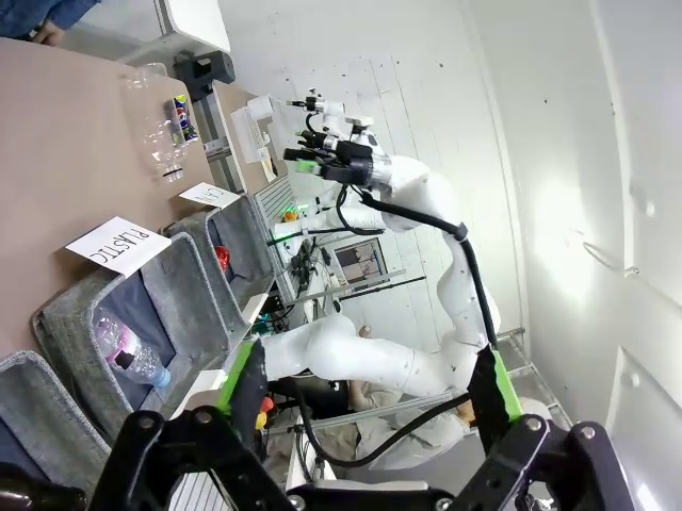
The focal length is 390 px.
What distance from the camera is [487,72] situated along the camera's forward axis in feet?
9.877

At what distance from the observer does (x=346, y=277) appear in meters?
2.888

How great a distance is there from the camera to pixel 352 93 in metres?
3.253

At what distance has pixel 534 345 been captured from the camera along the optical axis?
12.095ft

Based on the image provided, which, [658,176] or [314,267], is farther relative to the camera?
[314,267]

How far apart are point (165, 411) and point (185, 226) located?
317 mm

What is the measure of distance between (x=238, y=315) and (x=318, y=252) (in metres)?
2.084

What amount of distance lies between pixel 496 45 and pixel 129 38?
2781 millimetres

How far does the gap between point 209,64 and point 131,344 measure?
3120mm

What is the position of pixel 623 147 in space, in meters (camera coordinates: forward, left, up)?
(1.610, -1.510, 0.607)

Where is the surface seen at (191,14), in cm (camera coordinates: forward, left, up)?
(100.6, 48.5, 79.9)

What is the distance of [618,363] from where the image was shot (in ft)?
6.959

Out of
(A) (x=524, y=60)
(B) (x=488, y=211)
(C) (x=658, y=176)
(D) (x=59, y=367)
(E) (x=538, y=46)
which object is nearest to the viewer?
(D) (x=59, y=367)

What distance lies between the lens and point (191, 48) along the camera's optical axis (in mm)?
2910

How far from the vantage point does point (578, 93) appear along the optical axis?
1862 millimetres

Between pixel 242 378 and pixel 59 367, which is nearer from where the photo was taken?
pixel 242 378

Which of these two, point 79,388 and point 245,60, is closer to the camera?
point 79,388

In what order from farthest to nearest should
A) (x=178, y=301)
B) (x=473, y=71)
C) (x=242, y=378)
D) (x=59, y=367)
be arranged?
1. (x=473, y=71)
2. (x=178, y=301)
3. (x=59, y=367)
4. (x=242, y=378)

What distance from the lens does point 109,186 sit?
20.64 inches

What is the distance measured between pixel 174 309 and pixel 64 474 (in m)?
0.352

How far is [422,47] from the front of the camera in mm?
3048

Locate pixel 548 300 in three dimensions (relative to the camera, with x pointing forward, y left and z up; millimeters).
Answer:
(3155, -1878, -360)

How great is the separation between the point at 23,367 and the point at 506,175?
3686 mm
